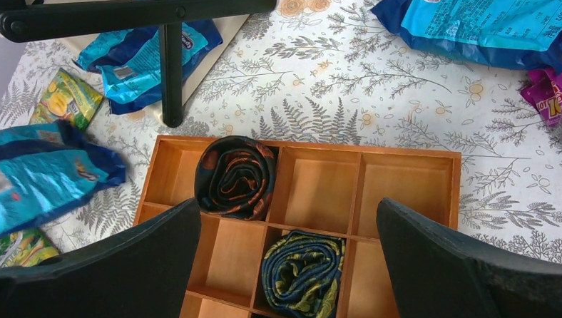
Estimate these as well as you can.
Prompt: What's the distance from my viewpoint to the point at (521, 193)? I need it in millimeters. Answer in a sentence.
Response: From the viewpoint of this photo, the point at (521, 193) is 281 millimeters away.

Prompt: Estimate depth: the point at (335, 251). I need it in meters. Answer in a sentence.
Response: Measured from the camera, the point at (335, 251) is 0.279 meters away.

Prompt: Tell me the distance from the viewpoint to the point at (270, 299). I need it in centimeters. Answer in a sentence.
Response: The point at (270, 299) has a depth from the camera of 28.0 centimeters.

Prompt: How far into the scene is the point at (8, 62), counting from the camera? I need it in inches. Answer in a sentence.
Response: The point at (8, 62) is at a depth of 27.0 inches.

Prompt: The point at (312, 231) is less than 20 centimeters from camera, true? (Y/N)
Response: N

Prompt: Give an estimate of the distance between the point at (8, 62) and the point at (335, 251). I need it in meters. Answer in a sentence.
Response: distance from the point at (8, 62) to the point at (335, 251) is roughly 0.813 meters

